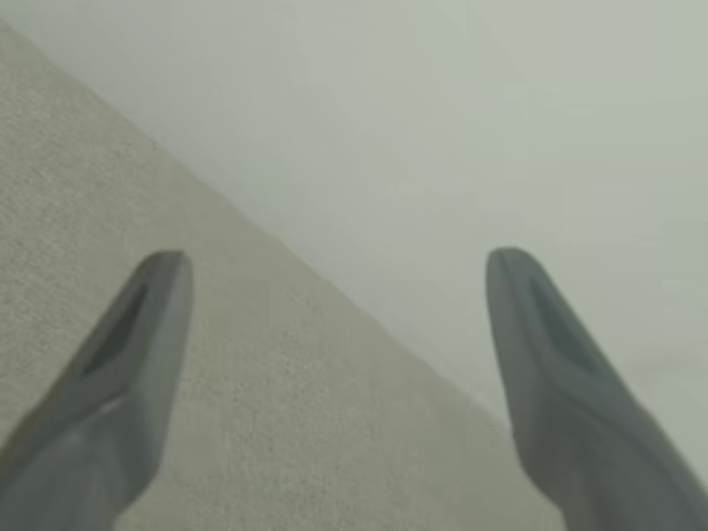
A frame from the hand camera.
nearer the camera? point (350, 320) or point (580, 39)
=> Point (350, 320)
Taking 92 cm as the threshold, is point (476, 413) beyond it from the camera? Answer yes or no.
=> No
which is nearer, point (494, 455) or point (557, 204)
=> Point (494, 455)
Checking: how far is point (263, 63) from my camera right now, in centimetres? Round it.
=> About 59 cm
What distance separates point (240, 528) from the camera, in centimetres? Round it.
=> About 30 cm
Between point (240, 528) and point (494, 455), how far is it, in centimetres? Round it.
=> About 31 cm
need distance point (557, 204) to point (263, 63)
Use centimetres. Round it.
=> About 31 cm
